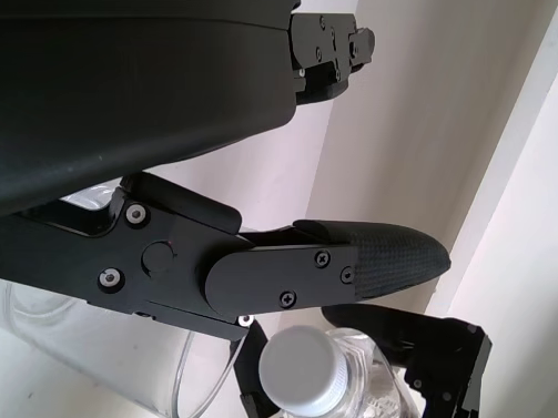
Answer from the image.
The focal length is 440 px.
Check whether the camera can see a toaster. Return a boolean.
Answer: false
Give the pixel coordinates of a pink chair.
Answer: I can't tell, because I don't see any pink chair.
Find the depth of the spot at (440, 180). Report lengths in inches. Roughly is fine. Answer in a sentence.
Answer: It's roughly 19 inches from the lens.
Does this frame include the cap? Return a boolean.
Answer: true
